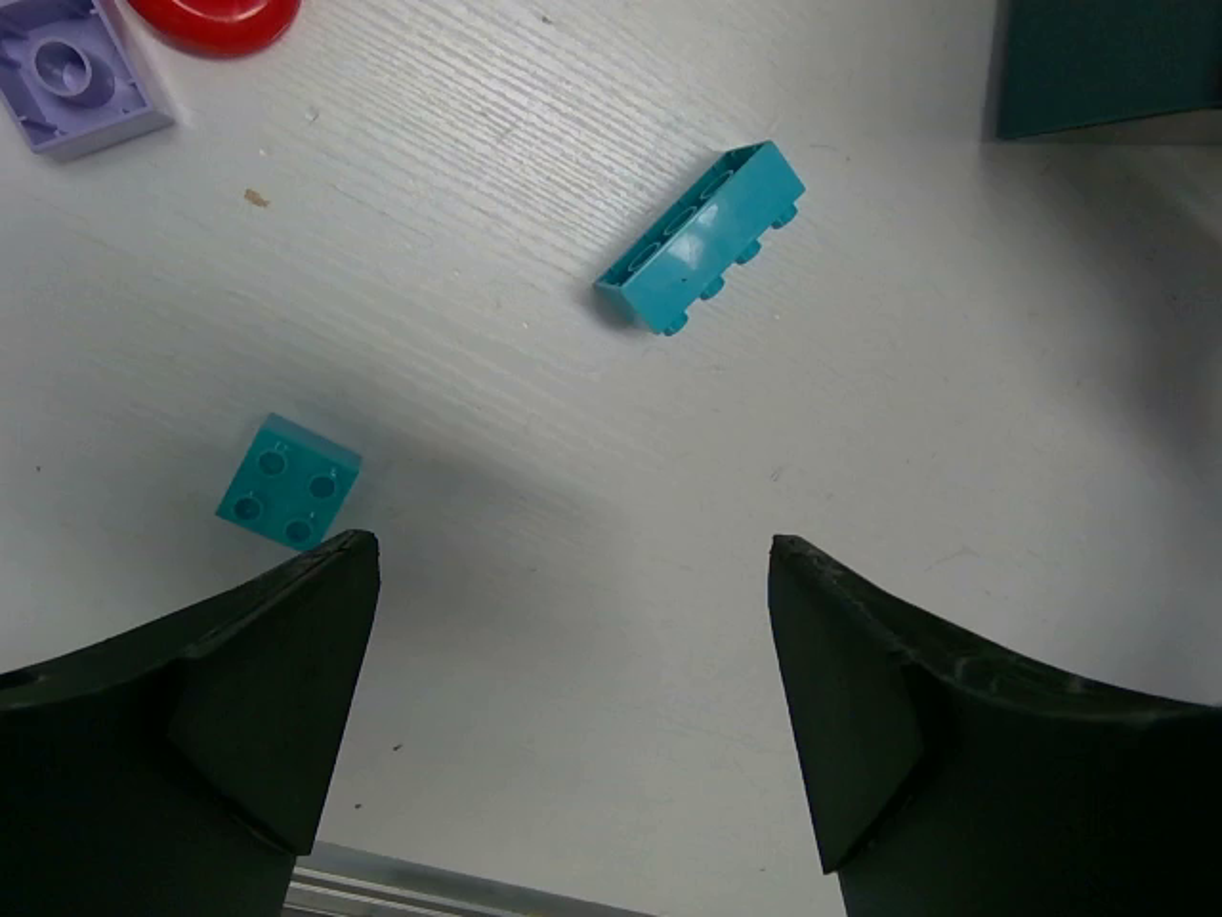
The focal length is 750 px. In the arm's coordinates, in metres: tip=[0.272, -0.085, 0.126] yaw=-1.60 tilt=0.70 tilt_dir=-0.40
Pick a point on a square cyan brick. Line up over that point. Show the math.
Square cyan brick: pixel (289, 478)
Going straight down, the gripper lands at: (485, 436)
Offset right in the picture ≈ -0.062 m
Offset up in the picture ≈ -0.006 m
Picture right, in the arm's axes = (cos(yaw), sin(yaw)) = (cos(-1.60), sin(-1.60)) = (-0.029, -1.000)
Picture up, in the arm's axes = (-sin(yaw), cos(yaw)) = (1.000, -0.029)
Move = offset right × picture right + offset up × picture up = -0.062 × (-0.029, -1.000) + (-0.006) × (1.000, -0.029) = (-0.004, 0.062) m
Goal = tip + move = (0.272, -0.085) + (-0.004, 0.062) = (0.268, -0.023) m
Distance to move = √((-0.004)² + 0.062²) = 0.062 m
Lined up to begin with (within 0.02 m)? 0.062 ≥ 0.02, so no
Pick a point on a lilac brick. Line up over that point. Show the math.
Lilac brick: pixel (77, 73)
Going straight down, the gripper lands at: (485, 436)
Offset right in the picture ≈ -0.102 m
Offset up in the picture ≈ 0.102 m
Picture right, in the arm's axes = (cos(yaw), sin(yaw)) = (cos(-1.60), sin(-1.60)) = (-0.029, -1.000)
Picture up, in the arm's axes = (-sin(yaw), cos(yaw)) = (1.000, -0.029)
Move = offset right × picture right + offset up × picture up = -0.102 × (-0.029, -1.000) + 0.102 × (1.000, -0.029) = (0.105, 0.099) m
Goal = tip + move = (0.272, -0.085) + (0.105, 0.099) = (0.377, 0.014) m
Distance to move = √(0.105² + 0.099²) = 0.144 m
Lined up to begin with (within 0.02 m)? 0.144 ≥ 0.02, so no
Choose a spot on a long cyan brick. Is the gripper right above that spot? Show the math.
Long cyan brick: pixel (703, 237)
Going straight down, the gripper lands at: (485, 436)
Offset right in the picture ≈ 0.062 m
Offset up in the picture ≈ 0.064 m
Picture right, in the arm's axes = (cos(yaw), sin(yaw)) = (cos(-1.60), sin(-1.60)) = (-0.029, -1.000)
Picture up, in the arm's axes = (-sin(yaw), cos(yaw)) = (1.000, -0.029)
Move = offset right × picture right + offset up × picture up = 0.062 × (-0.029, -1.000) + 0.064 × (1.000, -0.029) = (0.062, -0.064) m
Goal = tip + move = (0.272, -0.085) + (0.062, -0.064) = (0.334, -0.149) m
Distance to move = √(0.062² + (-0.064)²) = 0.089 m
Lined up (within 0.02 m)? 0.089 ≥ 0.02, so no
